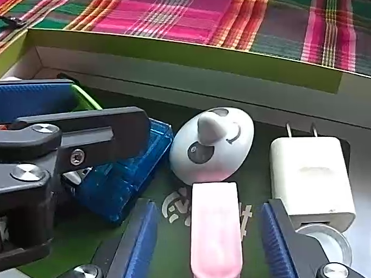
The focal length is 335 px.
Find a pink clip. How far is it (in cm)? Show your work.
Pixel: (217, 244)
Endpoints: (190, 245), (241, 245)
Size in pixels = 241 − 190 = 51 px
Real size ≈ 1.7 cm
Distance from the camera = focal length × real size / size in pixels = 335 × 1.7 / 51 = 11.2 cm
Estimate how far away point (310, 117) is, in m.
0.173
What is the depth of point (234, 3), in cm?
27.3
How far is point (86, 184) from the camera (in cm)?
14.0
